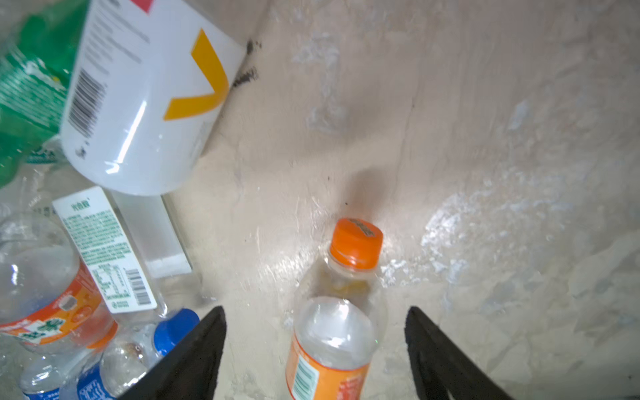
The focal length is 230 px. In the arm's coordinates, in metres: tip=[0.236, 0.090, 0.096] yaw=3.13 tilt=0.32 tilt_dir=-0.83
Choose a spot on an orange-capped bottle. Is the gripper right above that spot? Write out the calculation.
Orange-capped bottle: pixel (321, 375)
Where the gripper would land: (329, 270)
Offset right in the picture ≈ 0.000 m
Offset up in the picture ≈ -0.043 m
Picture right, in the arm's axes = (cos(yaw), sin(yaw)) = (cos(3.13), sin(3.13)) = (-1.000, 0.012)
Picture up, in the arm's axes = (-sin(yaw), cos(yaw)) = (-0.012, -1.000)
Move = offset right · picture right + offset up · picture up = 0.000 · (-1.000, 0.012) + (-0.043) · (-0.012, -1.000) = (0.001, 0.043) m
Goal = tip + move = (0.236, 0.090) + (0.001, 0.043) = (0.237, 0.133) m
Length of the move = √(0.001² + 0.043²) = 0.043 m
Lined up (within 0.02 m)? 0.043 ≥ 0.02, so no
